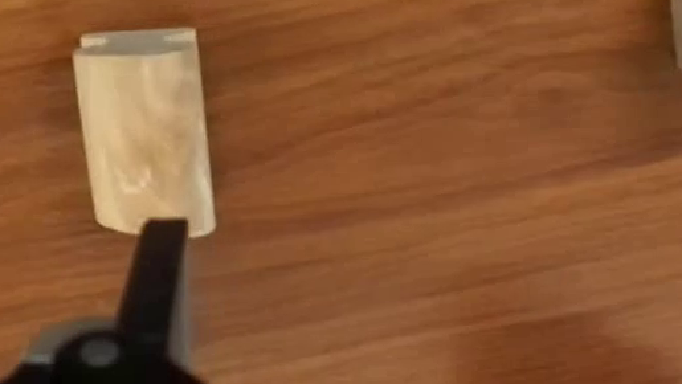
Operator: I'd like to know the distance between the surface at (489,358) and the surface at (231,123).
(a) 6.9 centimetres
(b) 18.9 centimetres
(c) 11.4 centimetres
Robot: (c) 11.4 centimetres
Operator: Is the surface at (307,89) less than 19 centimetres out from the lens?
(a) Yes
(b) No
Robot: (b) No
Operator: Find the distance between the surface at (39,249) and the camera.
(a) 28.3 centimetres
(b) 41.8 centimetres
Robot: (a) 28.3 centimetres
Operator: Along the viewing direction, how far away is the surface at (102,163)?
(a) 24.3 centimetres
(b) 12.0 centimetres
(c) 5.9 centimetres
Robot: (a) 24.3 centimetres
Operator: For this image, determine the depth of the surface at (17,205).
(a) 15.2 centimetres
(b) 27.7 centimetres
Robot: (b) 27.7 centimetres
